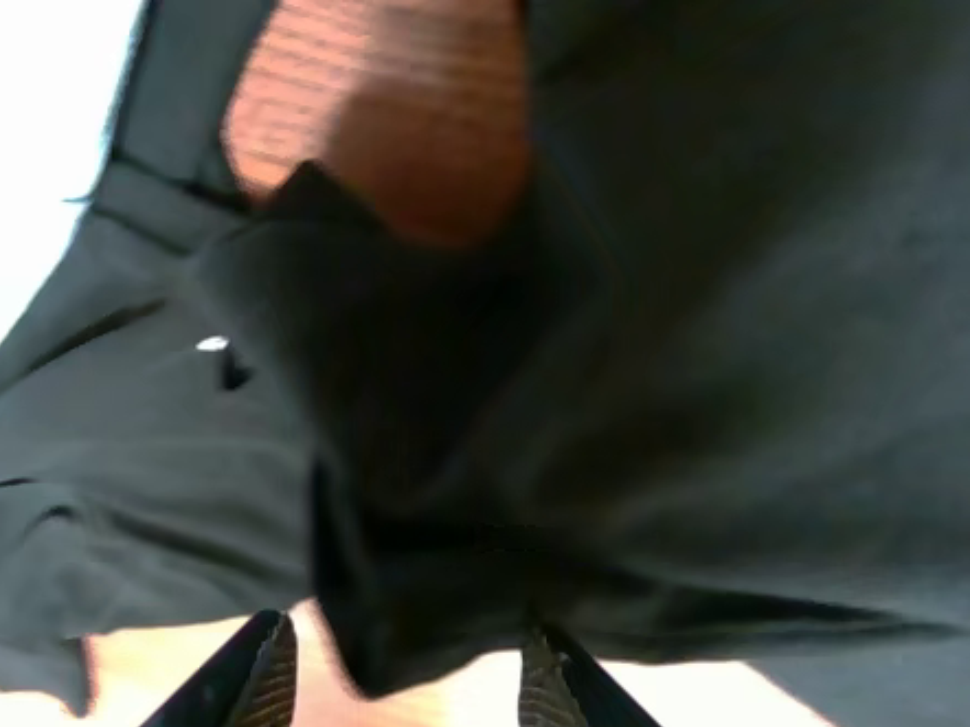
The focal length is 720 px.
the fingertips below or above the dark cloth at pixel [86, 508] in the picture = Below.
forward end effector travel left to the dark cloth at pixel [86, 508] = 5 inches.
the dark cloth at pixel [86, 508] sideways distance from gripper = 5 inches to the left.
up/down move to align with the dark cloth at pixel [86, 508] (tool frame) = 3 inches down.
